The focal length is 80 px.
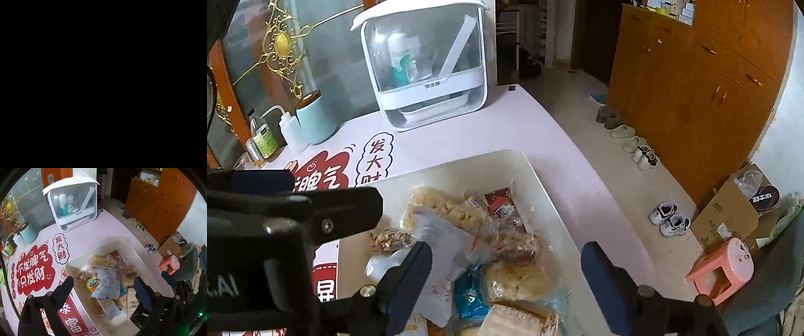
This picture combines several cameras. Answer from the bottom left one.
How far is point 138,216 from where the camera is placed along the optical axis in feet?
5.289

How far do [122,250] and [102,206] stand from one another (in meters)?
2.293

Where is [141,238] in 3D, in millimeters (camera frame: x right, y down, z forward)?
(787, -349, 1461)

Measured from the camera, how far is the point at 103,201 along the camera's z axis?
228.6cm

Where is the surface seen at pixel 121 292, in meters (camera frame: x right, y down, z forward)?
(0.071, 0.137, 0.266)

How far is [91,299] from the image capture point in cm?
25.0

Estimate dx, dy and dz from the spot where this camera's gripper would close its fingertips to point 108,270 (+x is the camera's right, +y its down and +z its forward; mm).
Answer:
(16, 12, 112)

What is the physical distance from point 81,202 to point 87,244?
0.767 feet

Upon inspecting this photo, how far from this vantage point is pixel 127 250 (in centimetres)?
31.2

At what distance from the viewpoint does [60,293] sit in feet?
0.237

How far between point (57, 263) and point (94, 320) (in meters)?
0.291

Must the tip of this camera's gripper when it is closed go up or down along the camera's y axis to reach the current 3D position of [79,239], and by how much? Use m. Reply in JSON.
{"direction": "up", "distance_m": 0.119}

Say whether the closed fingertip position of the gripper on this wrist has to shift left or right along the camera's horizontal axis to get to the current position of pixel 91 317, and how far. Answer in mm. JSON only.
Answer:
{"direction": "left", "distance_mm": 32}

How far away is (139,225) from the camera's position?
5.107ft

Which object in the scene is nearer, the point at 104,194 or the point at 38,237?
the point at 38,237

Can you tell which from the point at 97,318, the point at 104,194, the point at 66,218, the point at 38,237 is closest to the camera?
the point at 97,318

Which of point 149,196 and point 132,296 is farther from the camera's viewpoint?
point 149,196

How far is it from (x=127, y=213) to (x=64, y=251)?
6.363ft

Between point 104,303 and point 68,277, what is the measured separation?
16.3cm

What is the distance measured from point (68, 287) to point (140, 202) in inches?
77.70

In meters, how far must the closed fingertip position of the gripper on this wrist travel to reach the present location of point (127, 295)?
0.164

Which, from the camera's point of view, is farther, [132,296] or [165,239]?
[165,239]

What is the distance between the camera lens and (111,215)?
541 mm

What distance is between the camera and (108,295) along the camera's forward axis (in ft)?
0.676

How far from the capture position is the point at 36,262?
1.055 ft

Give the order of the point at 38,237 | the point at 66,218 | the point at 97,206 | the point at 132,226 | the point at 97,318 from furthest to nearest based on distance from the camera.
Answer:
the point at 97,206
the point at 132,226
the point at 38,237
the point at 66,218
the point at 97,318

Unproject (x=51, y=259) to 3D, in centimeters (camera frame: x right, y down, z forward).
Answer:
(-25.7, 2.0, 34.0)
